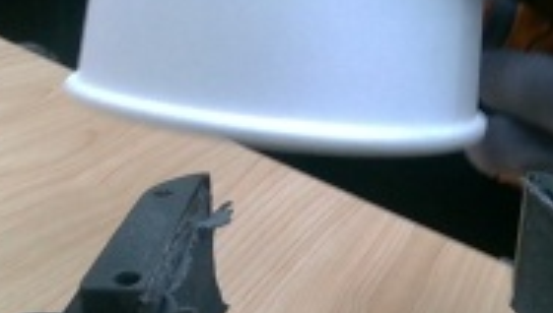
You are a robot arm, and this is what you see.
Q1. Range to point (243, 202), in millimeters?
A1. 390 mm

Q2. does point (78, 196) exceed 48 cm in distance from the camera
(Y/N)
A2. N

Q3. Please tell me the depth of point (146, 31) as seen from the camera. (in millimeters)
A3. 106 mm

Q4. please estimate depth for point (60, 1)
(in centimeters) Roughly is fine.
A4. 140 cm

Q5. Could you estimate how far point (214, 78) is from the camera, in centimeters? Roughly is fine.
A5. 10 cm

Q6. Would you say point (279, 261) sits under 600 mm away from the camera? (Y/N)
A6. Y

